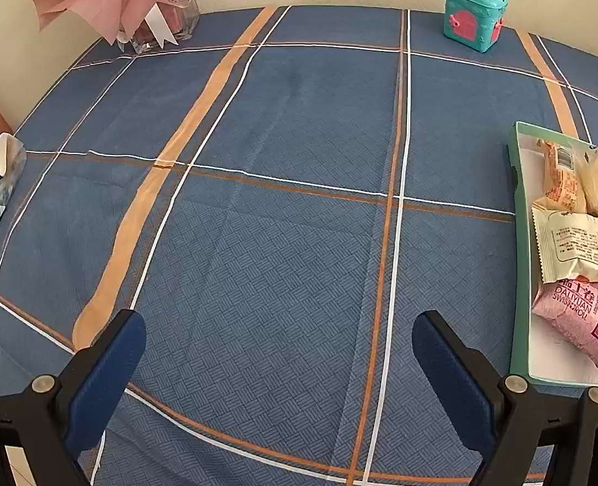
### I want to know how far the spot at (113, 469) is from the camera. Use cm. Digits only.
18.3

### From the camera's point of view, is the spot at (11, 332) more than 10 cm away?
yes

### please estimate depth for the spot at (473, 250)
Use cm. Digits only.
24.0

